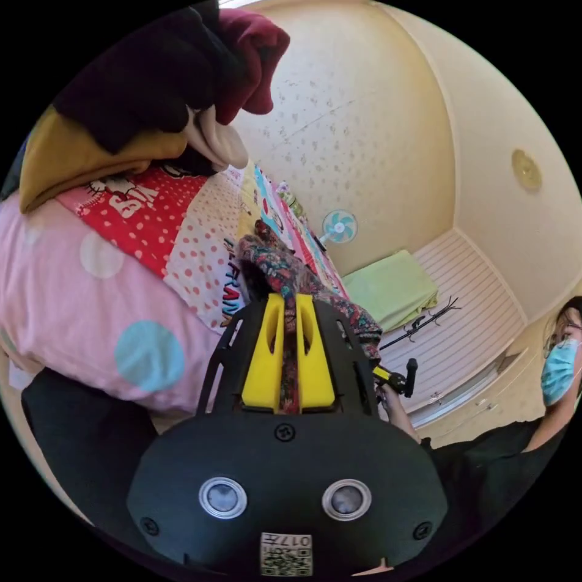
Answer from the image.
From the camera's point of view, which is nearer: the point at (287, 150) or the point at (401, 217)?
point at (287, 150)
What's the distance to the point at (335, 170) from the camera position (m)? Leave out the unit.
1.51
Please give distance of the point at (287, 150) from the point at (315, 188). Measure in m. Leave out the unit.
0.50
Find the depth of the point at (315, 188). Measure in m. Leave out the unit.
1.64
Any idea how far the point at (401, 217) is from the point at (335, 170) (m)? Leave out the unit.
1.23
Can you see whether the point at (383, 307) or the point at (351, 272) is farther from the camera?
point at (351, 272)
Determine the distance from the point at (383, 307) to the point at (351, 272). Measure in m. Leave out the unit.
0.79
distance camera the point at (191, 277)
Measure in m. Leave out the unit.
0.20
